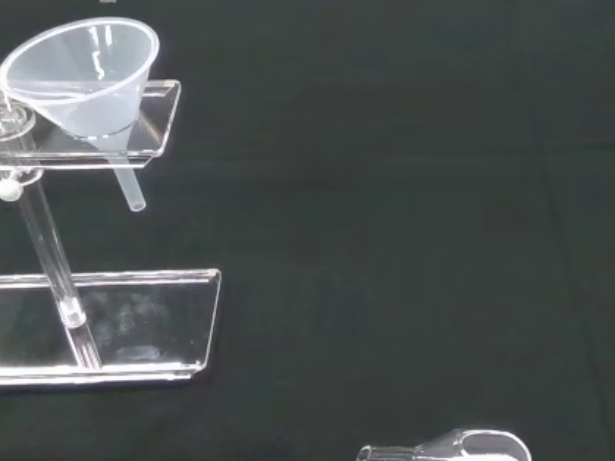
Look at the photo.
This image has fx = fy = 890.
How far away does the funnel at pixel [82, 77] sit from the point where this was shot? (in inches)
20.8 in

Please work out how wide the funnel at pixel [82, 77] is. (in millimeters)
76 mm

